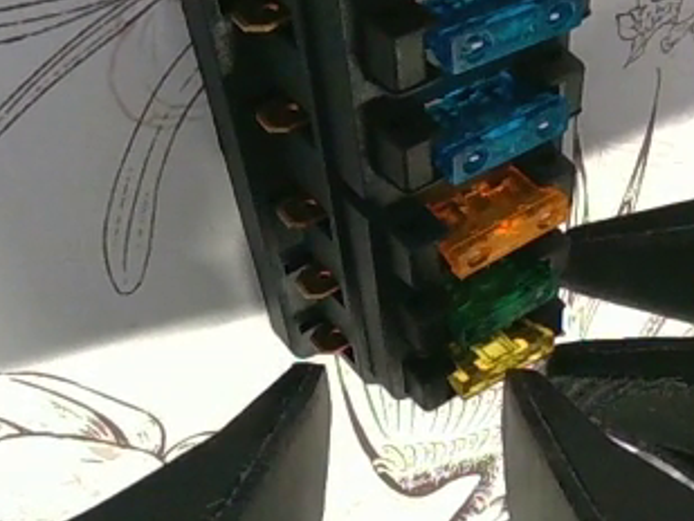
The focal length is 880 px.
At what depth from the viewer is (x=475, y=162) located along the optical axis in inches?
4.34

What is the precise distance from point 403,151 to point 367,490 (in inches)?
5.20

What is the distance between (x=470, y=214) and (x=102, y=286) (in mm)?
58

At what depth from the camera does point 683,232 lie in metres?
0.149

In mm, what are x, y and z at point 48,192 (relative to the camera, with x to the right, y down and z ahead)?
(-41, -9, 124)

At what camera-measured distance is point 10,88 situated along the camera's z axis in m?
0.113

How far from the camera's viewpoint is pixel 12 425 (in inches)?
5.73

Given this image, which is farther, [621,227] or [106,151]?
[621,227]

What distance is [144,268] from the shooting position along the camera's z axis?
0.141m

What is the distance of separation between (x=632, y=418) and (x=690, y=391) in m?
0.016

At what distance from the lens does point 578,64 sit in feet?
0.377

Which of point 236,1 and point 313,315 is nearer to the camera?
point 236,1

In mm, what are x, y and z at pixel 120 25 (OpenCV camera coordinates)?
(-29, -30, 115)

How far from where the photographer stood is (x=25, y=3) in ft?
0.354

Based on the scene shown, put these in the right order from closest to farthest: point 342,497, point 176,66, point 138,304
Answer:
point 176,66, point 138,304, point 342,497

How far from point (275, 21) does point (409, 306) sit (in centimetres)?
4.7

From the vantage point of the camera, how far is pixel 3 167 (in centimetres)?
11.9

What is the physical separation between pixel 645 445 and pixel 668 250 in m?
0.035

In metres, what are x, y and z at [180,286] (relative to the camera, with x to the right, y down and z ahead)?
(-0.027, 0.004, 0.147)

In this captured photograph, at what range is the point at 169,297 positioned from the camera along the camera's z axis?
147 millimetres

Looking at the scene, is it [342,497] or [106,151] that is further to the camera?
[342,497]

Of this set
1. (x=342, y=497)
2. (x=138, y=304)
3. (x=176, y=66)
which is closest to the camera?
(x=176, y=66)

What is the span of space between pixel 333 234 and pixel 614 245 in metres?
0.059
